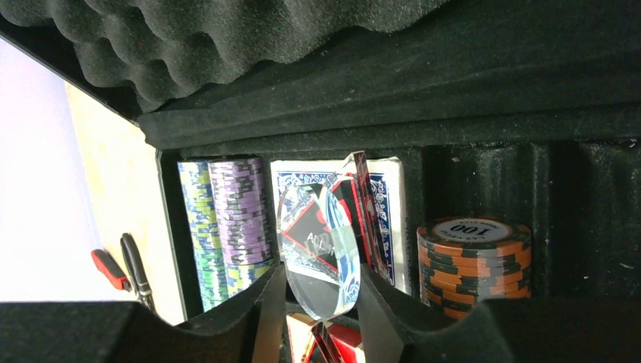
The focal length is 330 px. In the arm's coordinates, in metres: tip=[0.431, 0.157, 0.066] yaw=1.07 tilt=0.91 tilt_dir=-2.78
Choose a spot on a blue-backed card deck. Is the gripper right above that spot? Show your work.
Blue-backed card deck: at (389, 200)
Going straight down, the gripper lands at: (321, 266)
Gap right in the image: about 0.018 m
Gap up in the image: about 0.028 m
Image right, in the arm's axes = (cos(yaw), sin(yaw)) = (cos(1.07), sin(1.07)) = (0.480, 0.877)
Image up, in the arm's axes = (-sin(yaw), cos(yaw)) = (-0.877, 0.480)
Move = gap right * image right + gap up * image up = 0.018 * (0.480, 0.877) + 0.028 * (-0.877, 0.480) = (-0.016, 0.029) m
Goal = tip + move = (0.431, 0.157) + (-0.016, 0.029) = (0.415, 0.186) m
Distance to move = sqrt((-0.016)^2 + 0.029^2) = 0.033 m
Lined up (within 0.02 m)? 0.033 >= 0.02, so no
